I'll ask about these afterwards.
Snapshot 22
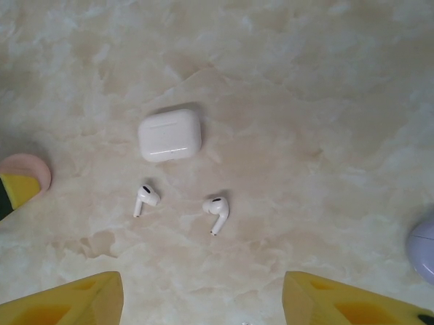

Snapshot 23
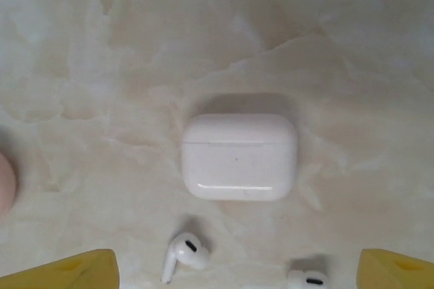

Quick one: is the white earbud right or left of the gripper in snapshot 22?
left
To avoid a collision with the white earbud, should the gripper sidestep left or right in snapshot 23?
left
